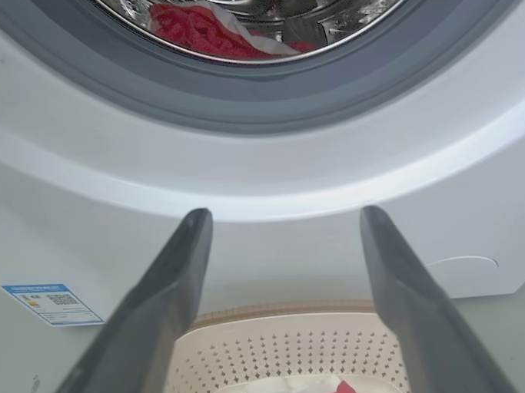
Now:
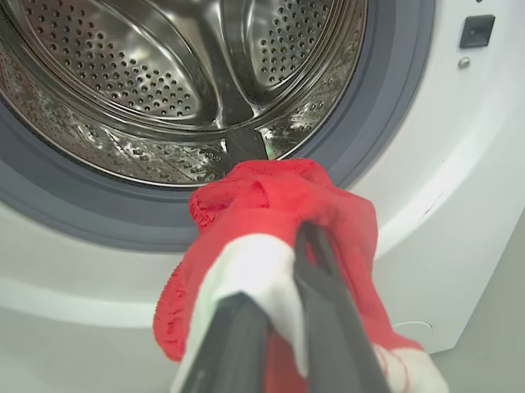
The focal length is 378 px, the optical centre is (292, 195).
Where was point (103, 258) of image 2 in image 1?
[127, 127]
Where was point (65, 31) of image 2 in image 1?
out of view
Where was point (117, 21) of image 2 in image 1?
out of view
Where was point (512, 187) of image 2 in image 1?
out of view
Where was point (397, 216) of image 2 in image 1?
[496, 119]
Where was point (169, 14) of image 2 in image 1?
out of view
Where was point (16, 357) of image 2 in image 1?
[36, 230]
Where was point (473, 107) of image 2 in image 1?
out of view
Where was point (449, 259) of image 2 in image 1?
out of view
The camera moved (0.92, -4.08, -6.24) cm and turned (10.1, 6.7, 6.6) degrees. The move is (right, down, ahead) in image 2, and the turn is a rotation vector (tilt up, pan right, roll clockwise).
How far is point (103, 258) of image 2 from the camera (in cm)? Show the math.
Match in image 1: (127, 127)
Lens distortion: small
With the camera's turn undone = (127, 127) rotated by (-10.1, -6.7, -6.6) degrees = (70, 215)
Disparity in y = 215 - 258 = -43 px
Pixels from centre = 215 - 195 = 20 px
Depth = (focal length * move down - pixels from centre * move ahead) / disparity = (378 * (-4.08) - 20 * (-6.24)) / (-43) = (-1542.24 - (-124.8)) / (-43) = -1417.44 / (-43) = 33.0 cm
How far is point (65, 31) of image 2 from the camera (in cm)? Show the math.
Match in image 1: out of view, so can't triangulate
Depth ~ 55.7 cm
